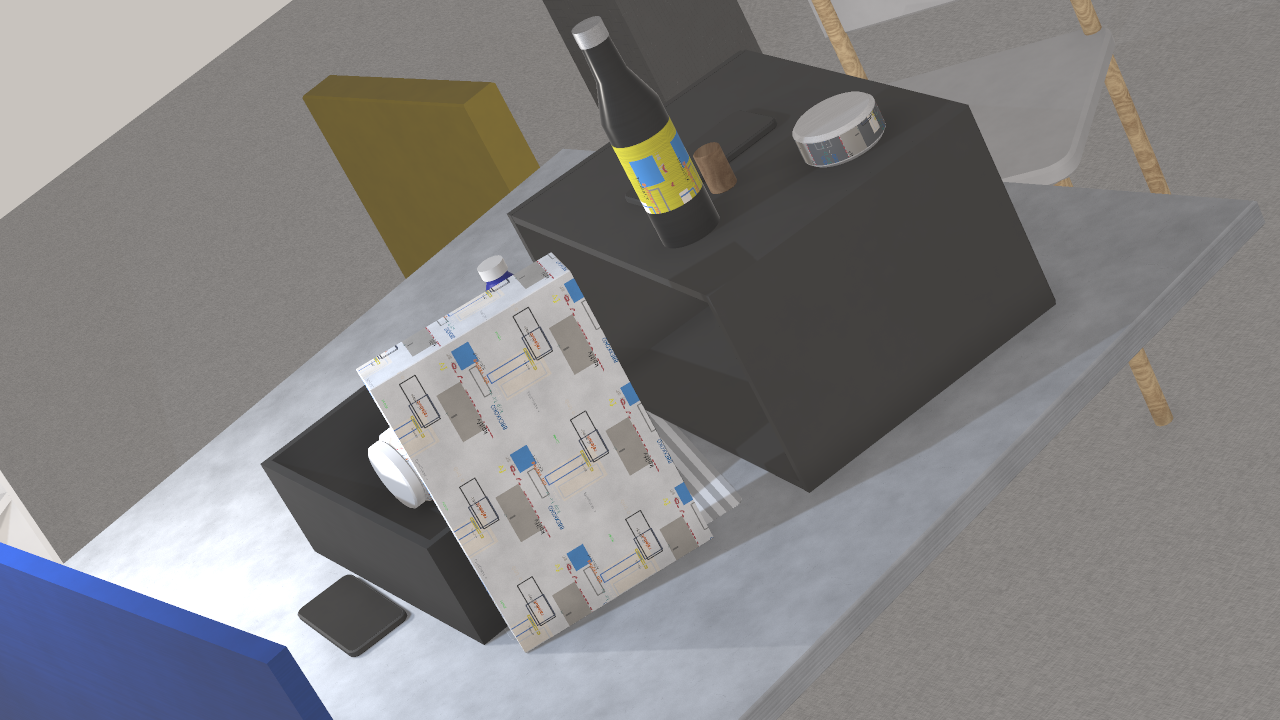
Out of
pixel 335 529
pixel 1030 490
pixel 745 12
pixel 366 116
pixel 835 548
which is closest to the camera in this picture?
pixel 835 548

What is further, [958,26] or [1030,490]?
[958,26]

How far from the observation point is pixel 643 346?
9.732 ft

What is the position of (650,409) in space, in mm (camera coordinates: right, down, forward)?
(11, 51, 2864)

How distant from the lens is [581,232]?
2.742 m

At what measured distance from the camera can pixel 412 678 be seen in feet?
8.663

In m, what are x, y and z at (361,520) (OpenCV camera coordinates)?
(-0.273, 0.157, 2.706)

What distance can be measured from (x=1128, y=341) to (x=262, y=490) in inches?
41.34

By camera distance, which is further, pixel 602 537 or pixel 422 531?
pixel 422 531

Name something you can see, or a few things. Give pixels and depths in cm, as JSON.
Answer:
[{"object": "can", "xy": [839, 129], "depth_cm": 258.8}, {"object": "box", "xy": [537, 451], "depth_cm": 252.0}]

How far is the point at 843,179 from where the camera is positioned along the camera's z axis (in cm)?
257.7

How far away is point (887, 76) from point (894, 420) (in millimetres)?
2954

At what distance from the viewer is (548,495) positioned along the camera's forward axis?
8.327 ft

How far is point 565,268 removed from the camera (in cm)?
247.8

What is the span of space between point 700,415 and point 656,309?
204 mm

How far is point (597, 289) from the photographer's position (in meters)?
2.924

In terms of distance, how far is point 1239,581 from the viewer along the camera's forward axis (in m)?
3.650

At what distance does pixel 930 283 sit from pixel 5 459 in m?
3.667
